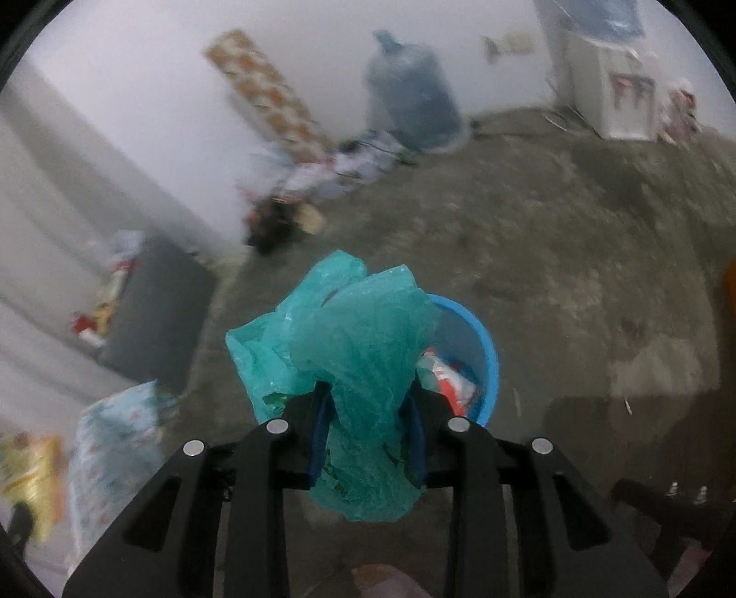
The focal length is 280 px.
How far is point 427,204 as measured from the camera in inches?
30.86

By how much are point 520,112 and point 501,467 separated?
1.214m

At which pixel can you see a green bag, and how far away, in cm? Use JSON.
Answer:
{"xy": [354, 350], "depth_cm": 9.7}

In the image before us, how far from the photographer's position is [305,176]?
3.323ft

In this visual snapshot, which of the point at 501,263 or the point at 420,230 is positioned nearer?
the point at 501,263

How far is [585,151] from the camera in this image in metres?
0.579

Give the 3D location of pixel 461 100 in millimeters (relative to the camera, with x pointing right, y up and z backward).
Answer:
(375, 795, -849)

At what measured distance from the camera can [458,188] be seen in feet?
2.472

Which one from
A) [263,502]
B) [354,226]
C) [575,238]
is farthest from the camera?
[354,226]

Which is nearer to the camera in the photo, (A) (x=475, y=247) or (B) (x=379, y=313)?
(B) (x=379, y=313)

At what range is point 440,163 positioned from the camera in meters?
0.842

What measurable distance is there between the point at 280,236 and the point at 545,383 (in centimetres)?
98.1

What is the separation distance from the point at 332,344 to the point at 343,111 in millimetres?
1231

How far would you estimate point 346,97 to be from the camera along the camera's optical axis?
0.936 meters

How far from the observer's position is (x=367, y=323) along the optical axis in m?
0.100

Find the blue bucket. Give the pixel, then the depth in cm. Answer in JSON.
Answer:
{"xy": [488, 364], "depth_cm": 31.1}

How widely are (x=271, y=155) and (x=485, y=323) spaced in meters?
1.106

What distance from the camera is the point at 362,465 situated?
9.8cm

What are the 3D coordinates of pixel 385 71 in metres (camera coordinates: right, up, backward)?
(0.065, 0.729, -0.666)
